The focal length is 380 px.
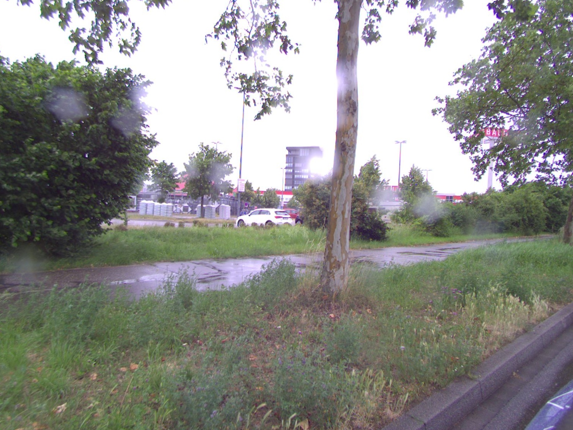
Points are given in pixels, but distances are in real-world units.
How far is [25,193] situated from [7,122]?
4.73 ft

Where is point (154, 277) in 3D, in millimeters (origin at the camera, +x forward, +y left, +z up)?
(7488, 2677, -1220)

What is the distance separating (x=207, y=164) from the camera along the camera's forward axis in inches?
1398

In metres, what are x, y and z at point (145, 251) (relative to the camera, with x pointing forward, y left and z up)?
(10.38, 3.99, -0.99)

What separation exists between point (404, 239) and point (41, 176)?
15866 mm

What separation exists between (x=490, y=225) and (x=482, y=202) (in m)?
2.06

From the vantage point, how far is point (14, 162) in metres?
7.34

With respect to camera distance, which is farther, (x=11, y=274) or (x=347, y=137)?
(x=11, y=274)

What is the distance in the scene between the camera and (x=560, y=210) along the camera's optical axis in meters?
41.0

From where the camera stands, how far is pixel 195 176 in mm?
35781

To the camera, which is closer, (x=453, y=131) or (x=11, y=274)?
(x=11, y=274)

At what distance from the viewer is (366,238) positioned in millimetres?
18872

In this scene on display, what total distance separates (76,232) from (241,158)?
94.5 feet

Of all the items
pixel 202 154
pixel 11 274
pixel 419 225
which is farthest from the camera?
pixel 202 154

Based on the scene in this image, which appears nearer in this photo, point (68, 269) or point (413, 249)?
point (68, 269)

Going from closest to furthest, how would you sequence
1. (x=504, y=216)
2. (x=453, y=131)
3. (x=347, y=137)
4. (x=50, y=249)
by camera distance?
(x=347, y=137) < (x=50, y=249) < (x=453, y=131) < (x=504, y=216)

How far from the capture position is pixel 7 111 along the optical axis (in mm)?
7428

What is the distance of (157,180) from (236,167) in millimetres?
21438

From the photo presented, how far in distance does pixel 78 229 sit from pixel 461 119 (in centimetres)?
1384

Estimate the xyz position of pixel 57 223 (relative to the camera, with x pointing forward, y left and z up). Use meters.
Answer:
(8.45, 5.37, -0.19)

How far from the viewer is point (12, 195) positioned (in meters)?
7.52

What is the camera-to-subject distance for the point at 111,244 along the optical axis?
35.8 feet

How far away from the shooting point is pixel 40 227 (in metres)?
7.86
